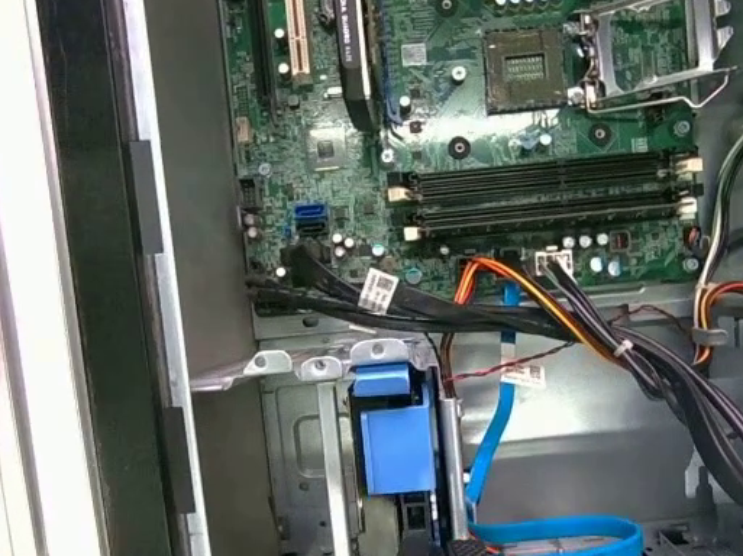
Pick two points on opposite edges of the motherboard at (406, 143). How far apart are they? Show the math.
Physical size ≈ 24.6 cm
Opposite edges: (235, 143), (694, 143)
Apparent size = 694 - 235 = 459 px
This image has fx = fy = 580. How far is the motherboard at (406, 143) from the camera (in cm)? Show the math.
Depth = focal length × physical size / apparent size = 580 × 24.6 / 459 = 31.1 cm
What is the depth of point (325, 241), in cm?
31.1
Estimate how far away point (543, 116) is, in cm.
30.5
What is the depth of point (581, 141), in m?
0.305
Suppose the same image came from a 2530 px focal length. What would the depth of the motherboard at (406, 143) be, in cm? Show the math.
Depth = focal length × physical size / apparent size = 2530 × 24.6 / 459 = 135.6 cm
